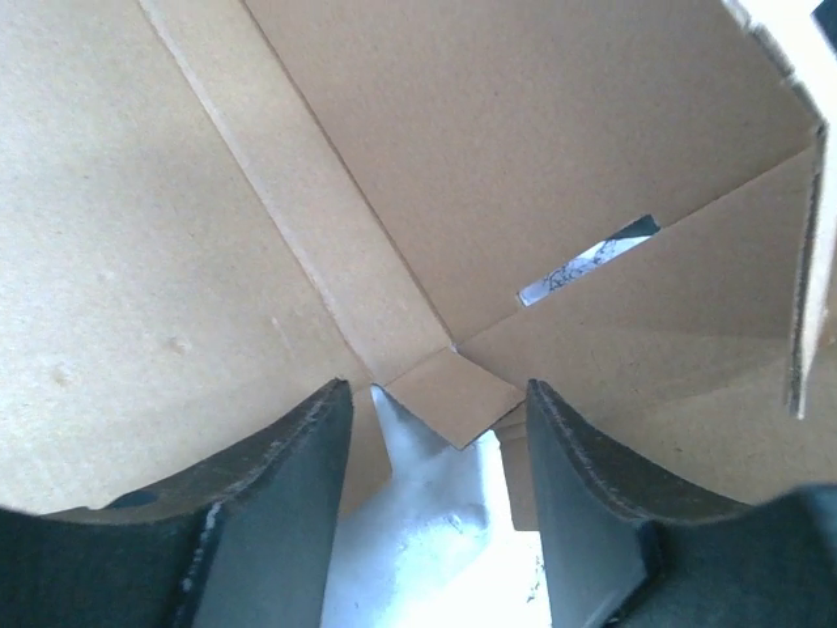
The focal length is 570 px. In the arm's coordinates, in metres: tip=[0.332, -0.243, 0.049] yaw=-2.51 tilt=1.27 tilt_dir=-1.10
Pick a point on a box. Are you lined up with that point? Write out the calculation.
Box: at (249, 199)
Spot straight below the gripper: (389, 415)
Offset right in the picture ≈ -0.050 m
Offset up in the picture ≈ 0.062 m
Picture right, in the arm's axes = (cos(yaw), sin(yaw)) = (cos(-2.51), sin(-2.51)) = (-0.807, -0.590)
Picture up, in the arm's axes = (-sin(yaw), cos(yaw)) = (0.590, -0.807)
Move = offset right × picture right + offset up × picture up = -0.050 × (-0.807, -0.590) + 0.062 × (0.590, -0.807) = (0.077, -0.021) m
Goal = tip + move = (0.332, -0.243) + (0.077, -0.021) = (0.409, -0.264) m
Distance to move = √(0.077² + (-0.021)²) = 0.080 m
Lined up (within 0.02 m)? 0.080 ≥ 0.02, so no
